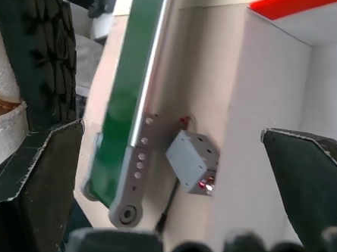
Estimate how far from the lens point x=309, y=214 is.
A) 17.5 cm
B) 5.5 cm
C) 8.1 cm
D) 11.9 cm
C

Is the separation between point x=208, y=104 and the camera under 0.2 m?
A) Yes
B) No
B

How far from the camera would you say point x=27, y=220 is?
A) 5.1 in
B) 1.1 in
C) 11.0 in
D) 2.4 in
D

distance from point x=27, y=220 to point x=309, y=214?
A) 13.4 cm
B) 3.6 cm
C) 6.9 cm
C

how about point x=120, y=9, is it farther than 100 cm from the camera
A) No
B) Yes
A

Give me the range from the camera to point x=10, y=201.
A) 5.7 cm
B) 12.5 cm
A

